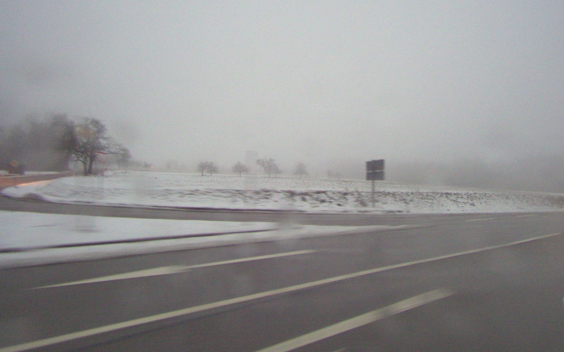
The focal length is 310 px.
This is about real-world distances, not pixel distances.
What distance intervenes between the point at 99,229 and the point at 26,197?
604 inches

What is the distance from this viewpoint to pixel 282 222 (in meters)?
9.80

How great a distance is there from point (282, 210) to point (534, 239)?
10224 mm

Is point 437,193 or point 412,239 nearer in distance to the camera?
point 412,239

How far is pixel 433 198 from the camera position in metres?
25.6

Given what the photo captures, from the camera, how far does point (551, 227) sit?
1107cm

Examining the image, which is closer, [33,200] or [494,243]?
[494,243]

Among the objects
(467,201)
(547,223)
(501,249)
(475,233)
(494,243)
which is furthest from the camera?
(467,201)

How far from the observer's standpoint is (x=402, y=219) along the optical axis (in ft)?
43.9

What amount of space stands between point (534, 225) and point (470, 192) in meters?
18.9

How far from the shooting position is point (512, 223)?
12554mm

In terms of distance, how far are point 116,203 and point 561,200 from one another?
4399 cm

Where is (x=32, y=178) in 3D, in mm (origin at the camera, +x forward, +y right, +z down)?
(30519, -24953, 232)

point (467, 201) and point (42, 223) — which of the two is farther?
point (467, 201)

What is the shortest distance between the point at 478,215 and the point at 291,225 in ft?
37.5

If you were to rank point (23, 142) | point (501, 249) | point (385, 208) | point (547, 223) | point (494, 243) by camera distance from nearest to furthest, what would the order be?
1. point (501, 249)
2. point (494, 243)
3. point (547, 223)
4. point (385, 208)
5. point (23, 142)

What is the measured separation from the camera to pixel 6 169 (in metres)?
29.2

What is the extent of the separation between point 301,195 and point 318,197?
1288mm

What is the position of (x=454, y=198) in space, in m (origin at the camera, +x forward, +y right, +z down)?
(27.16, 15.32, 1.89)

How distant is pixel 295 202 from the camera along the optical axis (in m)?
20.0

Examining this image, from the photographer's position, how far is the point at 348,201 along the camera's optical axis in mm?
21905

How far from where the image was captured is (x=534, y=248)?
7.62m

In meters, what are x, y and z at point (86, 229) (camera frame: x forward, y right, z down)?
(7.31, -4.67, 1.23)
